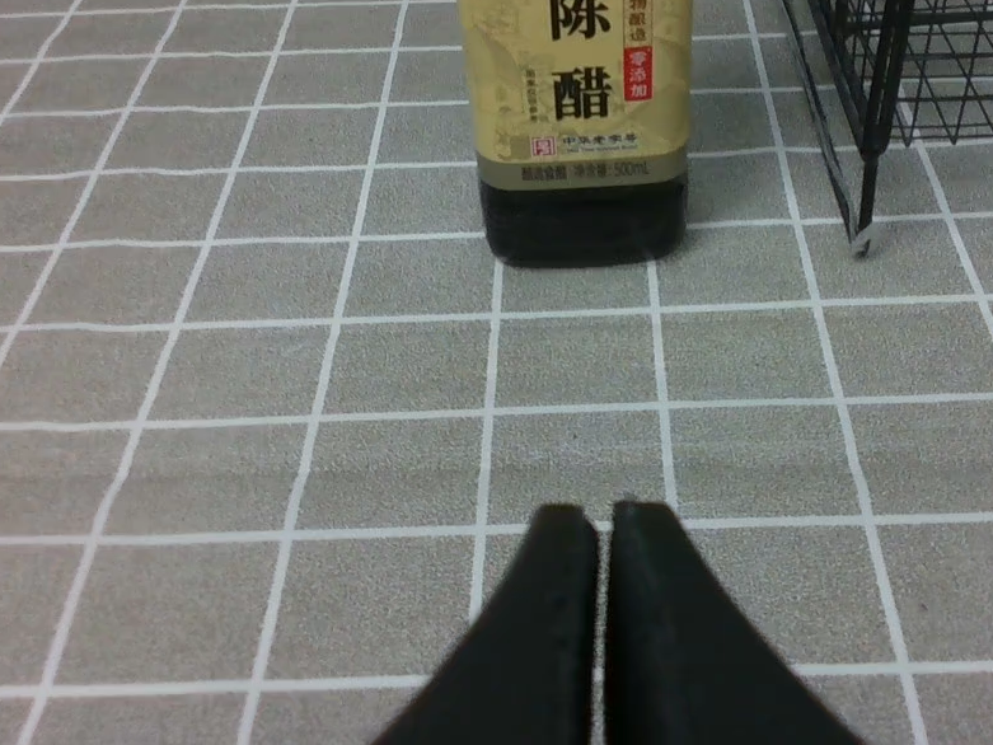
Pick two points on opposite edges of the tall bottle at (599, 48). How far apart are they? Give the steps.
Actual size: about 6.1 cm
Edge pixels: (464, 48), (689, 48)
Size in the image = 689 - 464 = 225 px
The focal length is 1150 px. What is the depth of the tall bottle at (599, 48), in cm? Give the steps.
Distance from the camera = focal length * actual size / size in the image = 1150 * 6.1 / 225 = 31.2 cm
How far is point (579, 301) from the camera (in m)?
0.352
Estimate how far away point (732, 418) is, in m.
0.315
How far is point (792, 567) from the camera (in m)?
0.279
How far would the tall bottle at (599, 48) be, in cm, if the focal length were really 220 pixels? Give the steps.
Distance from the camera = focal length * actual size / size in the image = 220 * 6.1 / 225 = 6.0 cm
